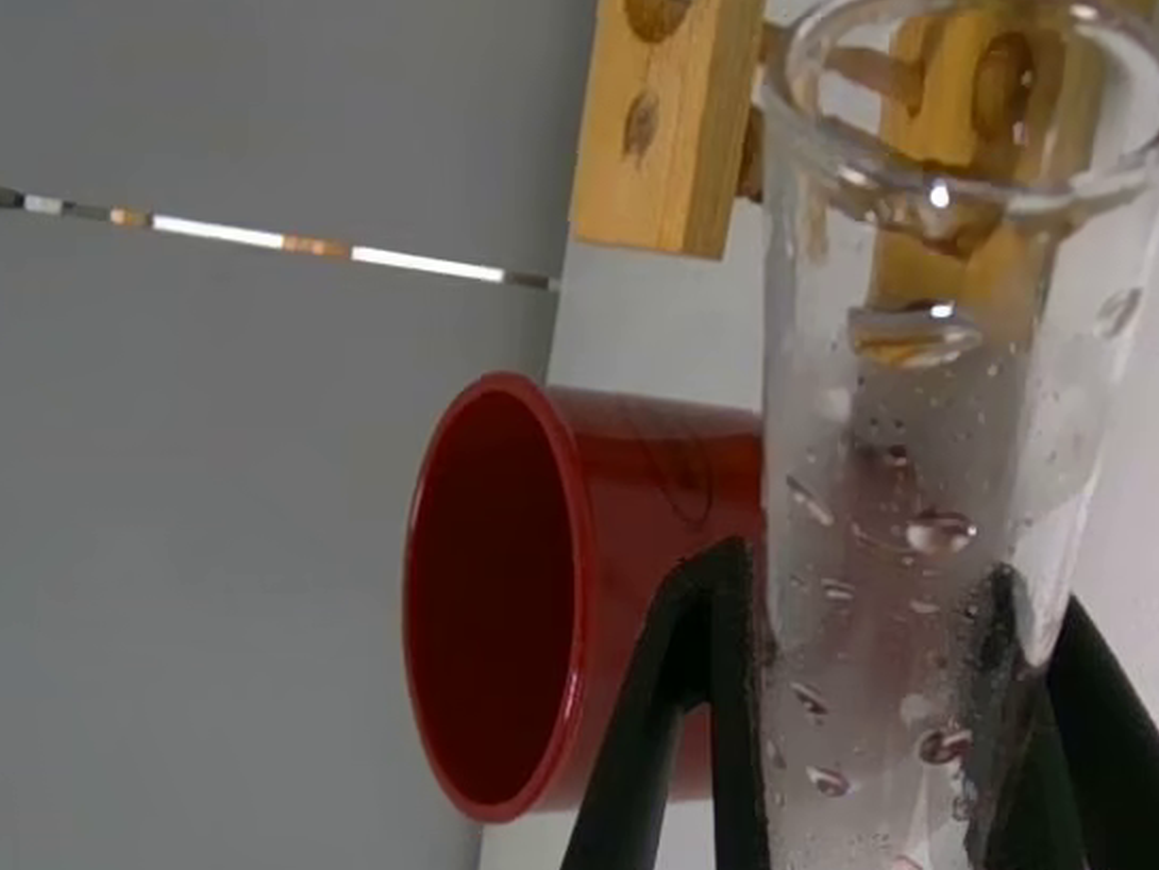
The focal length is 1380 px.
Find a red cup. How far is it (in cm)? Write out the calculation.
Pixel: (588, 483)
Endpoints: (538, 809), (604, 395)
Apparent size = sqrt((604 - 538)^2 + (809 - 395)^2) = 419 px
True size: about 7.2 cm
Distance from the camera = focal length * true size / apparent size = 1380 * 7.2 / 419 = 23.7 cm
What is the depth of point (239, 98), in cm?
37.1
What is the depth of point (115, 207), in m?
0.364
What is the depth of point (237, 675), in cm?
41.9
